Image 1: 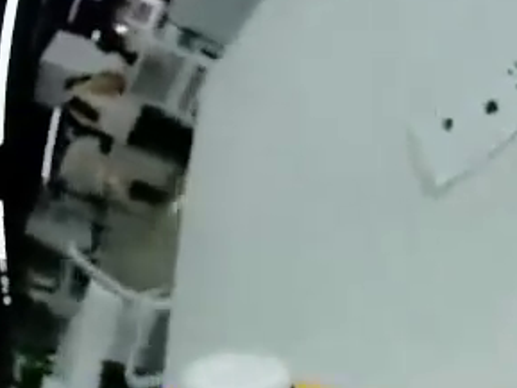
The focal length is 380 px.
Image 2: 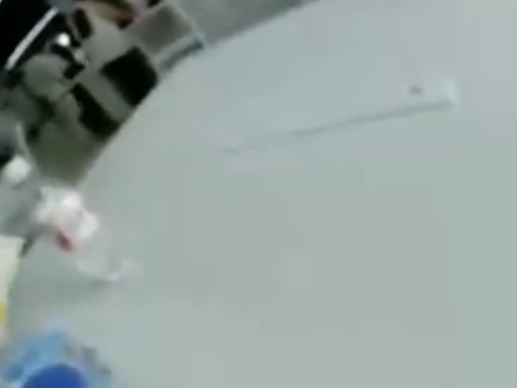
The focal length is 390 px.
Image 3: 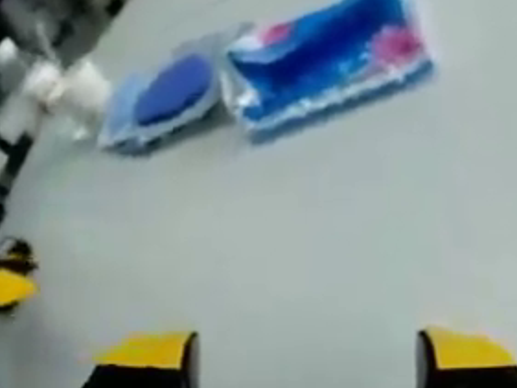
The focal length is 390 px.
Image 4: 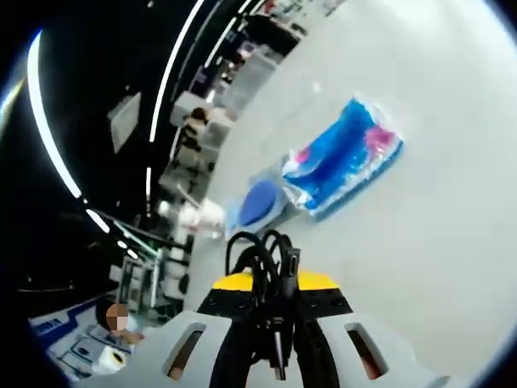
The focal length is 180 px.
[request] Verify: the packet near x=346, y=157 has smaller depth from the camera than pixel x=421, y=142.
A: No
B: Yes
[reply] A
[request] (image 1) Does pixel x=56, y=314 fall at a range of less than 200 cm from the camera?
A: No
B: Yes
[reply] A
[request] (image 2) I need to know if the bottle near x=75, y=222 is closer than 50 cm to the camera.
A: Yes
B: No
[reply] A
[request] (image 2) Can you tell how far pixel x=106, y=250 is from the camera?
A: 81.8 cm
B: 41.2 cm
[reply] B
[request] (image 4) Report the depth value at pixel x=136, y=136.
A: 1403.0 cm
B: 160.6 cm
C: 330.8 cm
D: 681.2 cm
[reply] C
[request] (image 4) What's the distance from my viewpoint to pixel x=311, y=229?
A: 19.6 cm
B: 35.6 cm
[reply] A
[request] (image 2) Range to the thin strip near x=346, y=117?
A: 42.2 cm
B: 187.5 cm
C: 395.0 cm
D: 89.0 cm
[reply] A
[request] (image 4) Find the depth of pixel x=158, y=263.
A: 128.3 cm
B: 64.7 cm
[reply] B
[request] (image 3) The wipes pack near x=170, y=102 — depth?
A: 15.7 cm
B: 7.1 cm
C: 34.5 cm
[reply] C
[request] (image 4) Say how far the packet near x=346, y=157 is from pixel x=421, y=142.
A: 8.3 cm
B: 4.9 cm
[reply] A
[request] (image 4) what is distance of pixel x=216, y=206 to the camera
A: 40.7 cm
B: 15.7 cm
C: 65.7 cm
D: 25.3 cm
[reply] A
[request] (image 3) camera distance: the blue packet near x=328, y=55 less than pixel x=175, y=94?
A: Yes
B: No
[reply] A
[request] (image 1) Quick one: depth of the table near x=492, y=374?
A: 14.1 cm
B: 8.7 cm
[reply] A
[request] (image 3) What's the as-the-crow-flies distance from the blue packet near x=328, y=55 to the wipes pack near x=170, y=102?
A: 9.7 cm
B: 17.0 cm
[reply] B
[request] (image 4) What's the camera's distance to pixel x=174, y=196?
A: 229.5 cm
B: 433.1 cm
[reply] B
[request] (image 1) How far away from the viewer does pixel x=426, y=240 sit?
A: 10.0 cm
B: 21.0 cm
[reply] B
